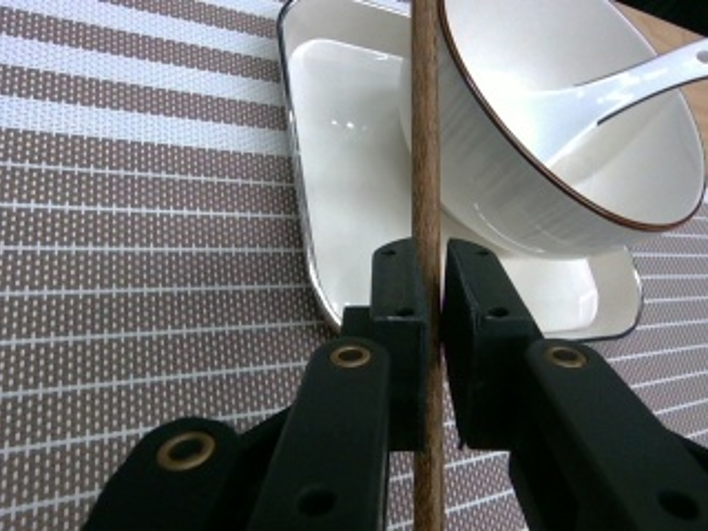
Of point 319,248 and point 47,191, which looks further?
point 319,248

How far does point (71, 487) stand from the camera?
0.116 m

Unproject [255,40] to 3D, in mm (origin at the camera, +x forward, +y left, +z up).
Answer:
(191, 38, 88)

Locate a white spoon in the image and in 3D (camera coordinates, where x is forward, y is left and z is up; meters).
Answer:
(636,85), at (0.176, -0.108, 0.069)

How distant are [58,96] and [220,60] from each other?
0.055m

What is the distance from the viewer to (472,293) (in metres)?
0.083

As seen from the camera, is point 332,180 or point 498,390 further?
point 332,180

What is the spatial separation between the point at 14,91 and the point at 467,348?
5.97 inches

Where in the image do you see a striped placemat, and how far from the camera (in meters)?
(94, 222), 0.141 meters

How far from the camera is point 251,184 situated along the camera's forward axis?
0.166 metres

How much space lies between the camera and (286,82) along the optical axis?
16.7cm

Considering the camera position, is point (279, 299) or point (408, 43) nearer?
point (279, 299)

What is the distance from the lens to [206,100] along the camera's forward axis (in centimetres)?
17.2

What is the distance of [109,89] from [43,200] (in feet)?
0.146

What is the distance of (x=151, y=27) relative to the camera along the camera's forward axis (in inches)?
6.87

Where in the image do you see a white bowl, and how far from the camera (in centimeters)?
(536, 167), 12.4 centimeters

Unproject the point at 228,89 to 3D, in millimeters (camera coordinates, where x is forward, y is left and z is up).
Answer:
(177, 45, 64)

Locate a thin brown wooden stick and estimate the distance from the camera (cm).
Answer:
(425, 133), 10.7 cm

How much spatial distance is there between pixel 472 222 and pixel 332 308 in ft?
0.182

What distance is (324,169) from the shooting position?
178mm

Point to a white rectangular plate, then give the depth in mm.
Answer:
[344, 142], 187 mm

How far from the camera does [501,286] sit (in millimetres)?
85
